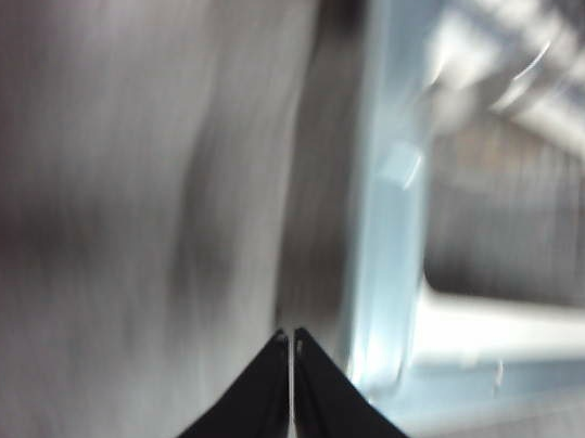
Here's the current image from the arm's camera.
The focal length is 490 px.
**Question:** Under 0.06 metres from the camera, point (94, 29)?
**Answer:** no

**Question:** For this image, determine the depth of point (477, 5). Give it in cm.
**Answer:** Roughly 19 centimetres.

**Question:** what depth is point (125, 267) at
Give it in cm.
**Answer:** The camera is 15 centimetres from point (125, 267).

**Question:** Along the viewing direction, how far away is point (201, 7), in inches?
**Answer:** About 7 inches from the camera.

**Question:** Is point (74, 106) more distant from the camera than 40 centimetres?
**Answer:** no

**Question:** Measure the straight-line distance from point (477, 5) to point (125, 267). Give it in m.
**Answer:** approx 0.16 metres

